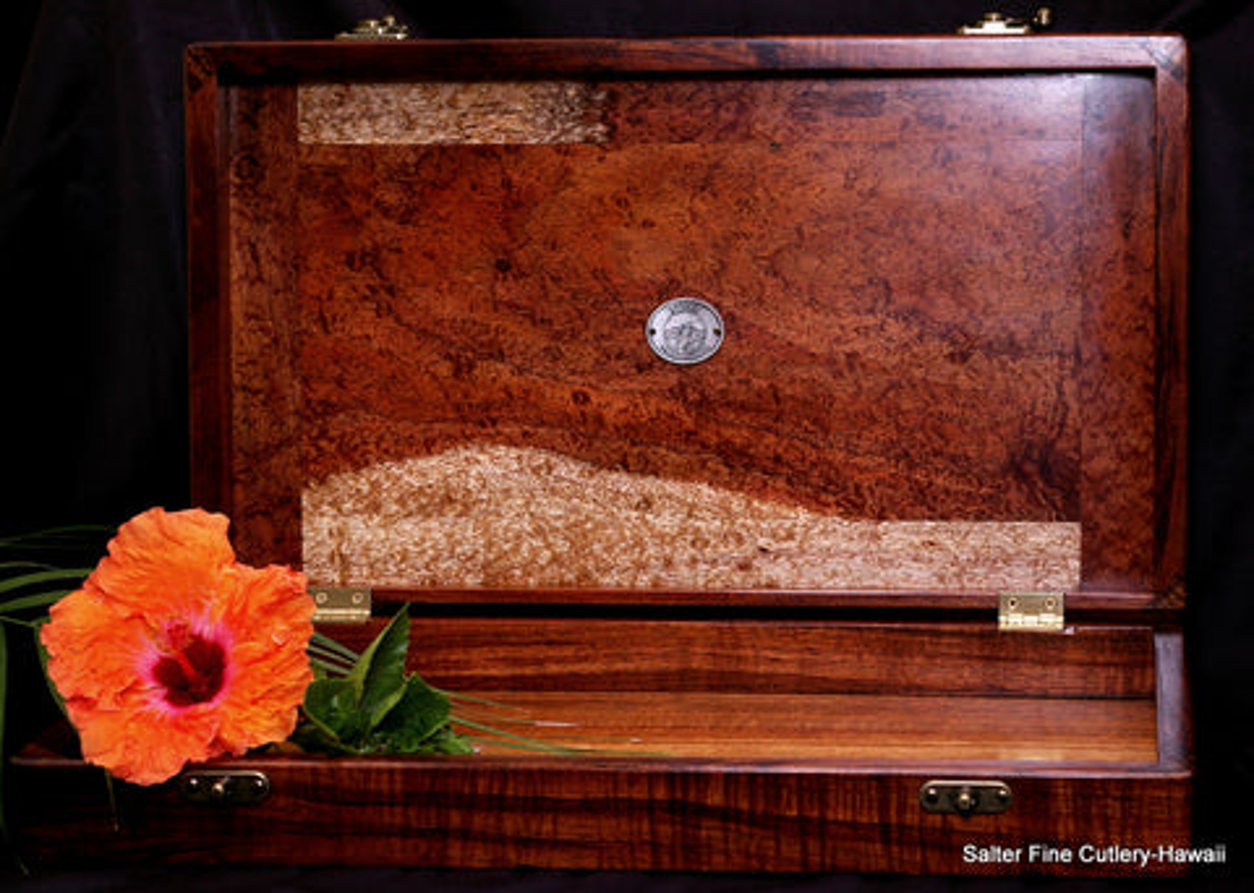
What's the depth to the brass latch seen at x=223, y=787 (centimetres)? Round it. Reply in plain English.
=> Close to 80 centimetres.
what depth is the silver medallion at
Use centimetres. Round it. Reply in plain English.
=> Depth: 94 centimetres.
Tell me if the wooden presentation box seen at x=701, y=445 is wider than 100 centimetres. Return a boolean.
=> False
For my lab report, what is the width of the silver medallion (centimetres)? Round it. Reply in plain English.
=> Looks like 4 centimetres.
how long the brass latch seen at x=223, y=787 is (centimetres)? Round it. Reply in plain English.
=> Probably 4 centimetres.
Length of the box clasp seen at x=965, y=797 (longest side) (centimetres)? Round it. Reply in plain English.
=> I'd guess 4 centimetres.
